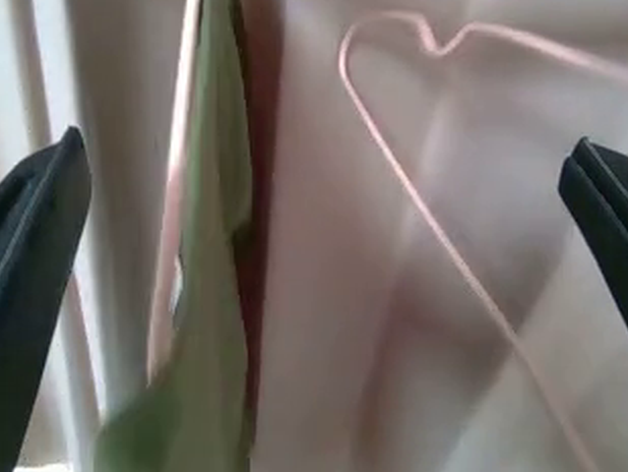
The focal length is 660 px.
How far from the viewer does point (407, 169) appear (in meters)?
0.464

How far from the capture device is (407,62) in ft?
1.325

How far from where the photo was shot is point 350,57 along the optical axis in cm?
40.8

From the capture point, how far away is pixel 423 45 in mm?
395

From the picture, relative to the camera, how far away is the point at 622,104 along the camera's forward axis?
1.342ft

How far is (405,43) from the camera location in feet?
1.298

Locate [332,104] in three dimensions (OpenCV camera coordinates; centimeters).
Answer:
(1.2, -8.7, 43.5)

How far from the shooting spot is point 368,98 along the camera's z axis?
428mm

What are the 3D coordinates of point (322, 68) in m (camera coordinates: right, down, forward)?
(0.005, -0.107, 0.416)

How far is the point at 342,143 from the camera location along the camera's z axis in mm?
458

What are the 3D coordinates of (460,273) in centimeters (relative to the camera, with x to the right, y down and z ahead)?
(11.5, 2.8, 52.7)

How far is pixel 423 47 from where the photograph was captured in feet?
1.297
